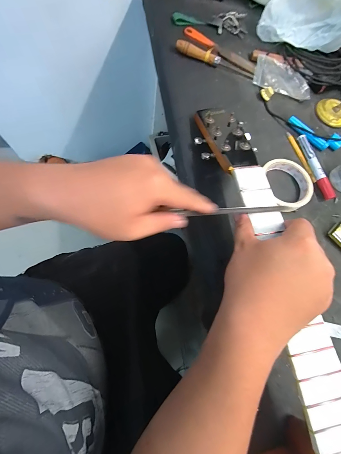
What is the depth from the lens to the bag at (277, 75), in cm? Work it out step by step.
Opposite edges: (254, 70), (310, 89)
Physical size across the view ≈ 12.1 cm
Apparent size = √((310 − 254)² + (89 − 70)²) = 59 px
Focal length ≈ 220 px
Distance from the camera = focal length × physical size / apparent size = 220 × 12.1 / 59 = 45.1 cm
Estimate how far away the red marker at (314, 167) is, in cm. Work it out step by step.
Opposite edges: (299, 135), (331, 199)
Physical size across the view ≈ 13.1 cm
Apparent size = √((331 − 299)² + (199 − 135)²) = 72 px
Distance from the camera = focal length × physical size / apparent size = 220 × 13.1 / 72 = 40.0 cm
